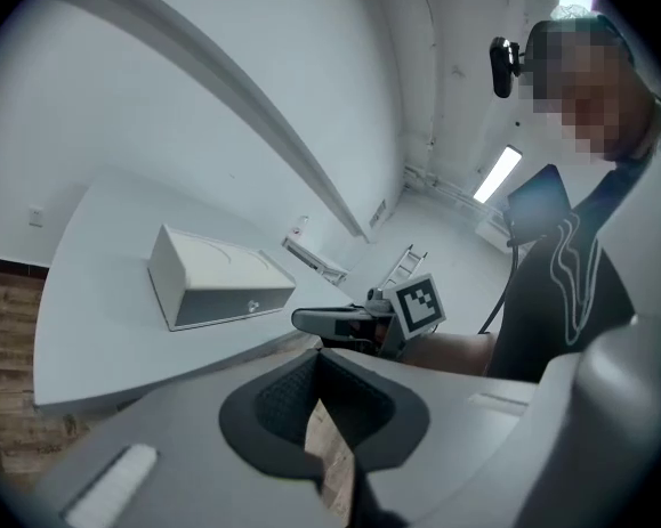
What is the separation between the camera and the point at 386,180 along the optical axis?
2.622 m

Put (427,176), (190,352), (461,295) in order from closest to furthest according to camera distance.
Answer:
(190,352), (427,176), (461,295)

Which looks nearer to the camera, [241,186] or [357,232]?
[241,186]

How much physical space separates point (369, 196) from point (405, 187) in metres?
1.774

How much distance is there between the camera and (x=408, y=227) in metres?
3.625

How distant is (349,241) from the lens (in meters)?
3.208

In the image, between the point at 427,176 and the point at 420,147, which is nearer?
the point at 420,147

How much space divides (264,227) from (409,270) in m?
3.034

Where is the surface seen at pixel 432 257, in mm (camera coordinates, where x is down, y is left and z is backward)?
(-153, -2131, -3345)

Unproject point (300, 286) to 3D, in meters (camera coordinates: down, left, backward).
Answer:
(0.081, 0.105, -0.597)

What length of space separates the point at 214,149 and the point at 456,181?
359.1 centimetres

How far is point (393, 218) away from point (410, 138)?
71.31 inches

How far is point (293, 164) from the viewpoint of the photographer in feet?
4.323

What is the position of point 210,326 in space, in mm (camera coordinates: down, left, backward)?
(86, 164, -198)

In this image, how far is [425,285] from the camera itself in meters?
0.197

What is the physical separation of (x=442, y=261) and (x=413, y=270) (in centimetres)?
65.2

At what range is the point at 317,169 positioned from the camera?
1.461 metres

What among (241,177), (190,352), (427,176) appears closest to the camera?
(190,352)

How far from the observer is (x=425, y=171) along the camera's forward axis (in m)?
2.621

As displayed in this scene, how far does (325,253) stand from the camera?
9.011ft

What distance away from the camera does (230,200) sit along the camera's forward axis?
105.9 centimetres

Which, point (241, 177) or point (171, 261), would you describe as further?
point (241, 177)

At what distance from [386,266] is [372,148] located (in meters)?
2.445
